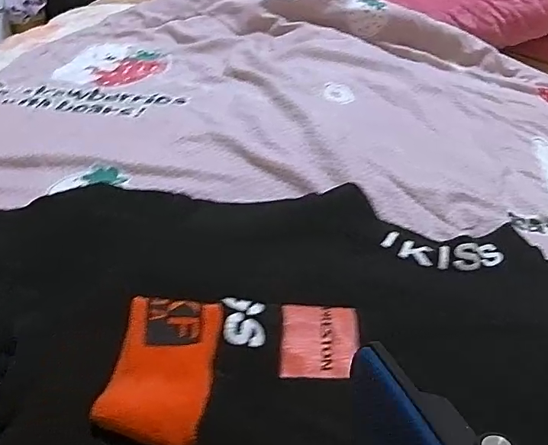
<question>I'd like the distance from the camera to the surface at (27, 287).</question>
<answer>9.4 inches</answer>
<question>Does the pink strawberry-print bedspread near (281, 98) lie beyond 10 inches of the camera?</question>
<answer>Yes</answer>
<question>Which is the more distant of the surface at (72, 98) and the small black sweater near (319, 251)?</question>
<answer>The surface at (72, 98)</answer>
